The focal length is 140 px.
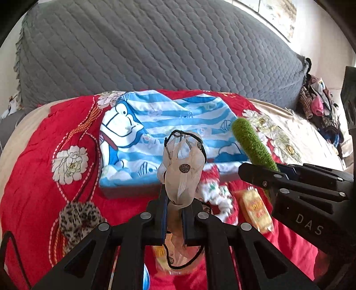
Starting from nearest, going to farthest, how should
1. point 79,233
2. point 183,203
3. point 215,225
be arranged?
point 215,225
point 183,203
point 79,233

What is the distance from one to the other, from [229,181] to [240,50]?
2.267 feet

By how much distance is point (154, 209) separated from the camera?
8.8cm

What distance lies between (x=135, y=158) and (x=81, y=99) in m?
0.323

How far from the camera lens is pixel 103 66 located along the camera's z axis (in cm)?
40.5

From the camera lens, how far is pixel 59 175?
18.6 centimetres

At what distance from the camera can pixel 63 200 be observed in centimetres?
16.1

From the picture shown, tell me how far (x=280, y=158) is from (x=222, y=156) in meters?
0.195

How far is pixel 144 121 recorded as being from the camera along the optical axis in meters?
0.328

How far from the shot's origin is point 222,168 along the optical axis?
0.211 metres

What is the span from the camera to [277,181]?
0.266 feet

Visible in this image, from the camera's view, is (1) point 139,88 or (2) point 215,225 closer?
(2) point 215,225

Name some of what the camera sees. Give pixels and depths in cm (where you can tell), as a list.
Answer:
- sheer beige scrunchie [181,170]: 9.6 cm
- blue-and-white striped cartoon garment [169,125]: 32.9 cm
- red floral bedspread [40,178]
- leopard-print scrunchie [78,220]: 13.2 cm
- white-and-red patterned cloth [217,194]: 18.9 cm
- grey tray [131,191]: 19.0 cm

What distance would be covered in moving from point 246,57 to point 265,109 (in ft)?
1.008

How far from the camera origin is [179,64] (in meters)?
0.503

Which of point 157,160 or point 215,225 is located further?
point 157,160

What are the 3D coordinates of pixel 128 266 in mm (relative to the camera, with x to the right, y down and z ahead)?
(-21, 48, 41)

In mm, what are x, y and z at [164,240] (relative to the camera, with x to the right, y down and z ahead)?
(-7, 50, 67)
